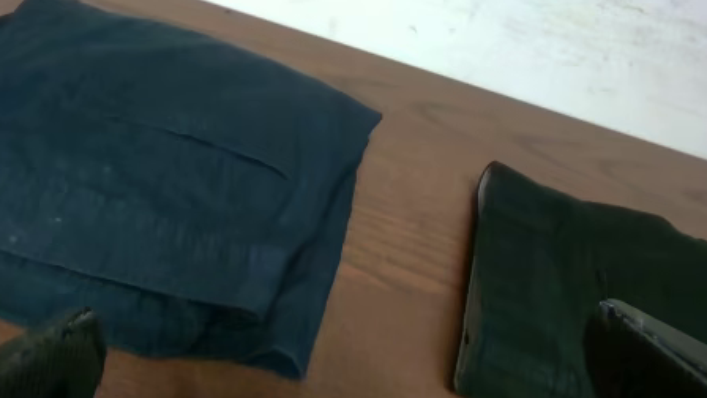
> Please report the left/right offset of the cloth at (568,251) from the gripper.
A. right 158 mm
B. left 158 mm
A. right 158 mm
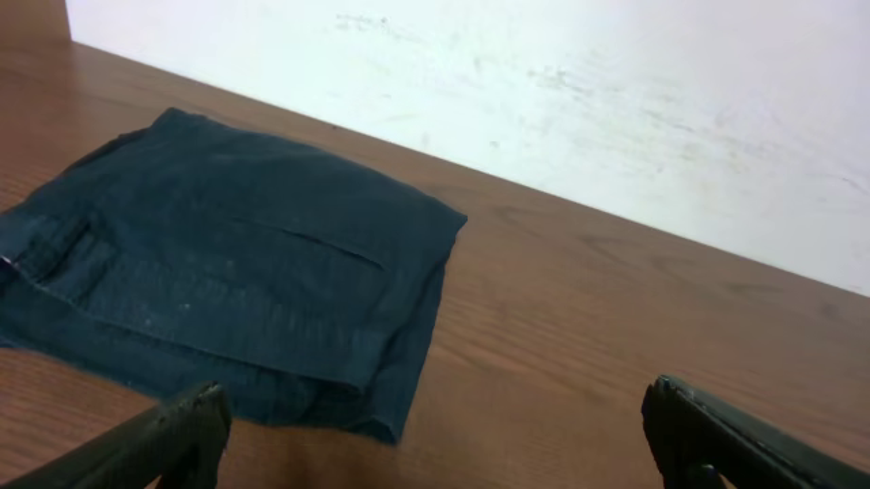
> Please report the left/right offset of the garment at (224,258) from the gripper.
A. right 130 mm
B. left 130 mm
B. left 130 mm
